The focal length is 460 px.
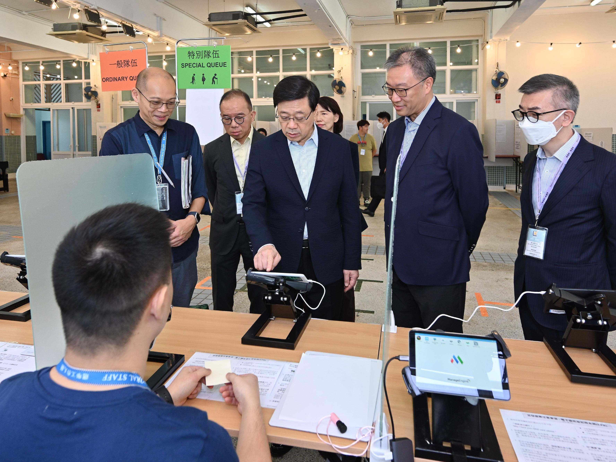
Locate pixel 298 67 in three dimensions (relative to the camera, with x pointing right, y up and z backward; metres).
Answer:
(-0.27, 4.40, -12.46)

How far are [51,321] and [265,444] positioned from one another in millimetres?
623

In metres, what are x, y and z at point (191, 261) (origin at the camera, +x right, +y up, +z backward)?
(-0.62, -0.16, -2.46)

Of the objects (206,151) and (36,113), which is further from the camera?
(36,113)

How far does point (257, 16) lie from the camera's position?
11259 millimetres

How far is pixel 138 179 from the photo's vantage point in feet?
4.90

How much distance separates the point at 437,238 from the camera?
6.62ft

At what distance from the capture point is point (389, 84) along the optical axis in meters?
2.08

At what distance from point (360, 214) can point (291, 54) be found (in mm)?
11100

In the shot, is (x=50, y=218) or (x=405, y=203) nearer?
(x=50, y=218)

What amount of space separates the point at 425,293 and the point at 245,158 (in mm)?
1479

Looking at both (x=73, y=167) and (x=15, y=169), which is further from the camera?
(x=15, y=169)

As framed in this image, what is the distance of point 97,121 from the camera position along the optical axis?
1321 centimetres

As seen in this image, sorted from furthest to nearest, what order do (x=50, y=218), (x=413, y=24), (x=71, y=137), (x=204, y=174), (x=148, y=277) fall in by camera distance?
(x=71, y=137)
(x=413, y=24)
(x=204, y=174)
(x=50, y=218)
(x=148, y=277)

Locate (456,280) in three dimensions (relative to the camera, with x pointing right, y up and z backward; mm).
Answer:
(651, -218, -2038)

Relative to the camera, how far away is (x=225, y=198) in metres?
2.92

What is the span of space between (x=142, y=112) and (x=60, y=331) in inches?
52.2

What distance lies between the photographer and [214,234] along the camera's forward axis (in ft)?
9.79

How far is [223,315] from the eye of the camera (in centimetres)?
186

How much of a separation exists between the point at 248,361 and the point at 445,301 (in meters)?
1.01

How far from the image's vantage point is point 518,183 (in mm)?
11385

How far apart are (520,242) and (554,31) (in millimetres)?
11115

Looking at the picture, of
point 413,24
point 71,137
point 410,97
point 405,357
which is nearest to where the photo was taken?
point 405,357
